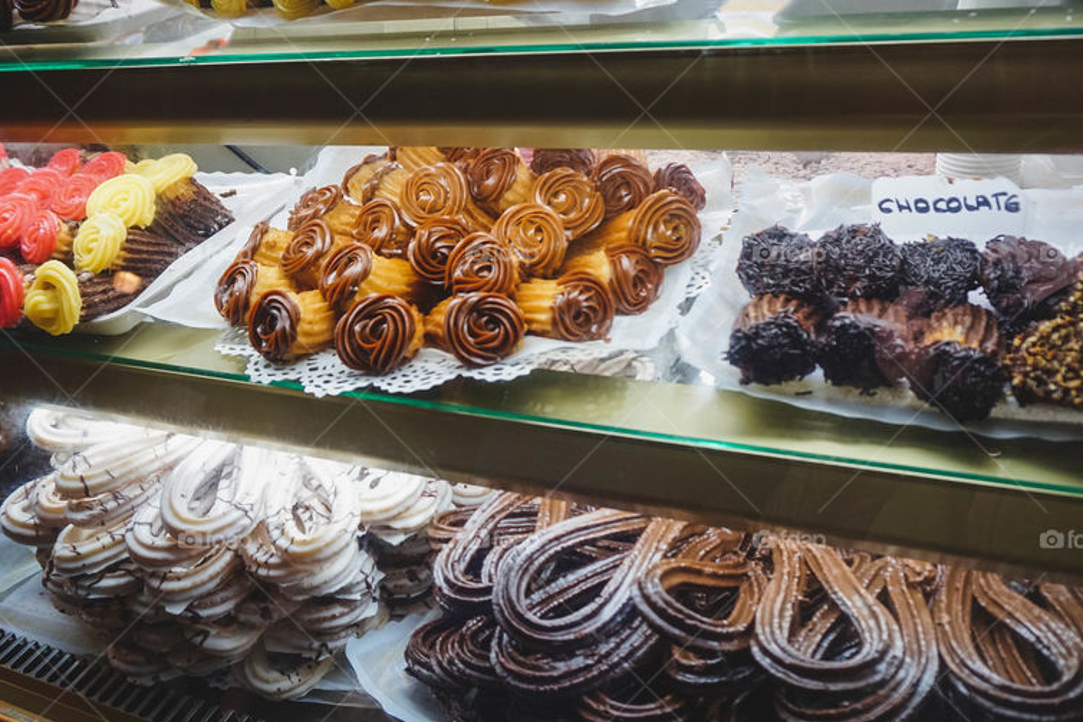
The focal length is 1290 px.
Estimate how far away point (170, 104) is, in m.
0.720
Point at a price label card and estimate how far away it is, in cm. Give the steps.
Pixel: (948, 207)
Opposite edges: (872, 204), (1024, 210)
Apparent size = √((1024 − 872)² + (210 − 204)²) = 152 px
Real size ≈ 8.5 cm
Depth = focal length × real size ÷ apparent size = 1290 × 8.5 ÷ 152 = 72.1 cm
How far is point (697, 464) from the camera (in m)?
0.652
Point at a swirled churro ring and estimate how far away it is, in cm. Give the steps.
Pixel: (575, 603)
Opposite edges: (512, 689), (639, 516)
Apparent size = √((639 − 512)² + (689 − 516)²) = 215 px
Real size ≈ 13.0 cm
Depth = focal length × real size ÷ apparent size = 1290 × 13.0 ÷ 215 = 78.0 cm
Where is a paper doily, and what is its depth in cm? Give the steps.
Pixel: (509, 369)
Opposite edges: (250, 378), (707, 279)
Apparent size = √((707 − 250)² + (378 − 279)²) = 468 px
Real size ≈ 26.5 cm
Depth = focal length × real size ÷ apparent size = 1290 × 26.5 ÷ 468 = 73.0 cm
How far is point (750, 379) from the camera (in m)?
0.673
